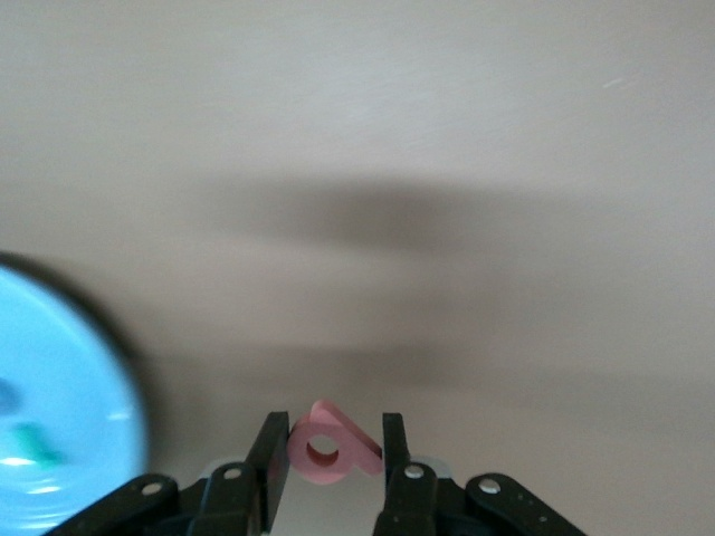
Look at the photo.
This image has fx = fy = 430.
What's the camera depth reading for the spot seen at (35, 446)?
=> It's roughly 0.26 m from the lens.
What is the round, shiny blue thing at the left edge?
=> A plate or shallow bowl
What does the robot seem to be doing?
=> Holding a small object in its gripper above a surface
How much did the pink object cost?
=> Can't tell from the photo
